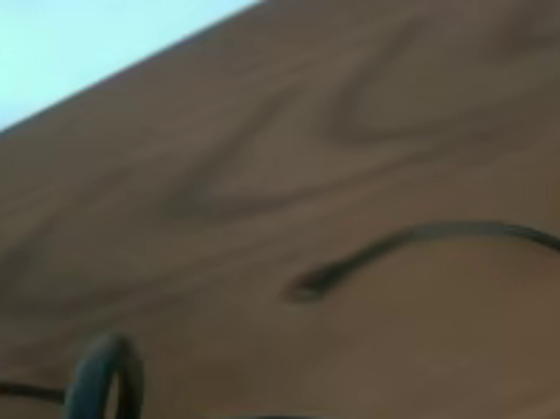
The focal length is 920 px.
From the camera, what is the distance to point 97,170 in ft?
1.668

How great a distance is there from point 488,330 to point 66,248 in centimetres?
21.2

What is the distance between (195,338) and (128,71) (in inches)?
7.10

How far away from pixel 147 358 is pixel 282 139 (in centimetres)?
14.5

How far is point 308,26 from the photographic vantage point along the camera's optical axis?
56.0 cm

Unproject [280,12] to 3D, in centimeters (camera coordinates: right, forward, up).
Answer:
(-0.4, 56.6, 11.3)

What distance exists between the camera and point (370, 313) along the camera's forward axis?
0.458m

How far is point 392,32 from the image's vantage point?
1.819 feet

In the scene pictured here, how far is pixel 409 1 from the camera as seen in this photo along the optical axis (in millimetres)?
567

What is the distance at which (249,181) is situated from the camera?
1.645ft

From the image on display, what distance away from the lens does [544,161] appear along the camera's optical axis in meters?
0.504

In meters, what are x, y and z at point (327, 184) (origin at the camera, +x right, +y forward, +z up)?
(0.022, 0.499, 0.012)

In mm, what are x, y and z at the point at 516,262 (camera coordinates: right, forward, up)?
(108, 472, -27)

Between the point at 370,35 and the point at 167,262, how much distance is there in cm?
18.0

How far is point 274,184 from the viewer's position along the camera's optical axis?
0.500 meters

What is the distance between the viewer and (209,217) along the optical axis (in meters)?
0.489
